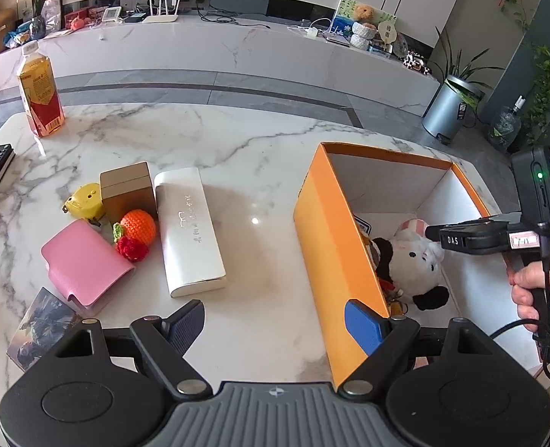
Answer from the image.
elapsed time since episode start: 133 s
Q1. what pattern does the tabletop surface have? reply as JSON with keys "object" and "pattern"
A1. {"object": "tabletop", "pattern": "marble veining"}

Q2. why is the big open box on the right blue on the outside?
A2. It isn't blue, it's orange.

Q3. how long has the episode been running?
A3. 133 s

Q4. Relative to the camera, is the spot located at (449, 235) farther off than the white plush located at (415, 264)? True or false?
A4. False.

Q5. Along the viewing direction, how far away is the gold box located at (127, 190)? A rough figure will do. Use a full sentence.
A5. From the viewpoint of this photo, the gold box located at (127, 190) is 0.26 m away.

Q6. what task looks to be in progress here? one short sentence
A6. Items seem to be getting moved between the tabletop and a large open box using grippers.

